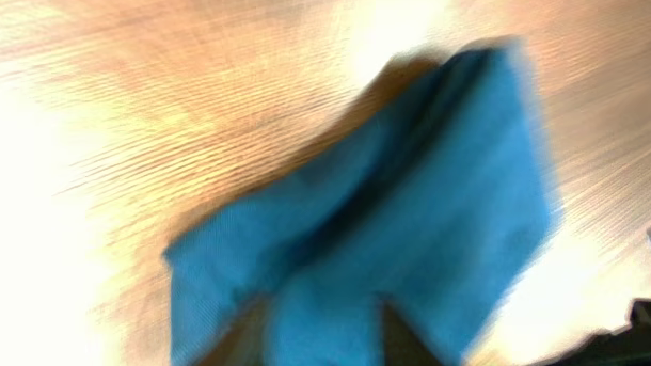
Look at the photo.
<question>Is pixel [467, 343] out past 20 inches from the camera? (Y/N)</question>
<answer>N</answer>
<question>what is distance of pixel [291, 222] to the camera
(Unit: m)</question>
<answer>about 0.187 metres</answer>
